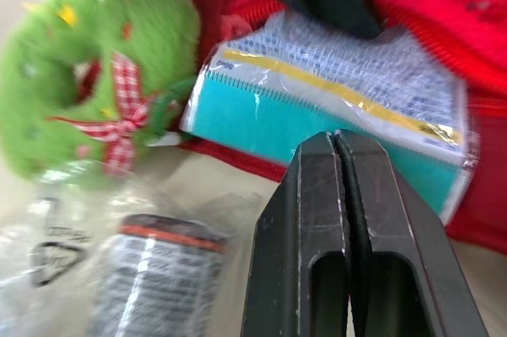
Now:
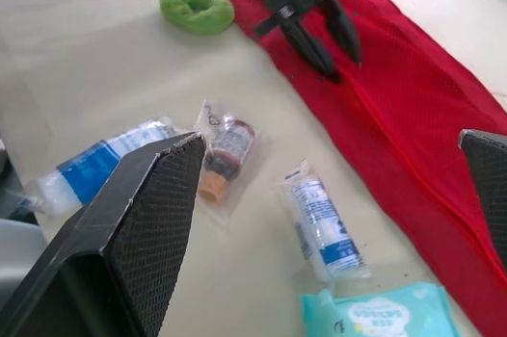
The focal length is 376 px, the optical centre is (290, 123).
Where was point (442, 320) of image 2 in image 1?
out of view
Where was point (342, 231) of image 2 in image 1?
out of view
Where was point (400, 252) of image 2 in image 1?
out of view
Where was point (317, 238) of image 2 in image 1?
out of view
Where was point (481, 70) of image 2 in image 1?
out of view
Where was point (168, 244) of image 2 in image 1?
on the gripper
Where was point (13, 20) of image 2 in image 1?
out of view
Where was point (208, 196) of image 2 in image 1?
out of view
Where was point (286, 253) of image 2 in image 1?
out of view
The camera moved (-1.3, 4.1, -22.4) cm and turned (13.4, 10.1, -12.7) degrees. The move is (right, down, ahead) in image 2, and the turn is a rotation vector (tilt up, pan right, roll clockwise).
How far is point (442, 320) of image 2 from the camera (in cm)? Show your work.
Same point in image 1: out of view, so can't triangulate
Depth ~ 23.7 cm
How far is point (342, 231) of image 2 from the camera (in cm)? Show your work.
Same point in image 1: out of view, so can't triangulate
Depth ~ 26.2 cm
